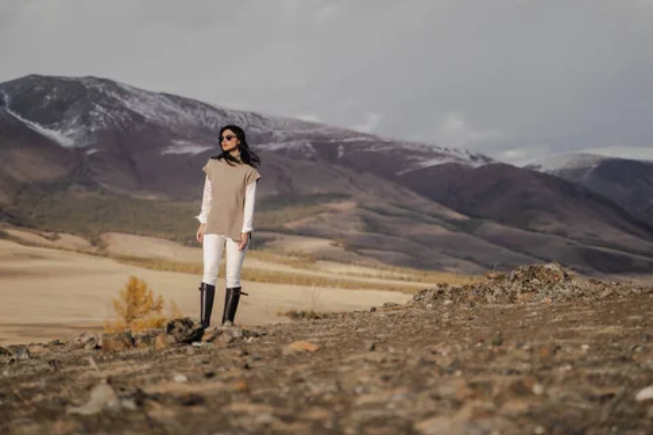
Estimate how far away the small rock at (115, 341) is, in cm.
707.8
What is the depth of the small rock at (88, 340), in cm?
866.4
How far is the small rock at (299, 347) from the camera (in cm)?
569.1
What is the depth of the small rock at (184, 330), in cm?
712.1
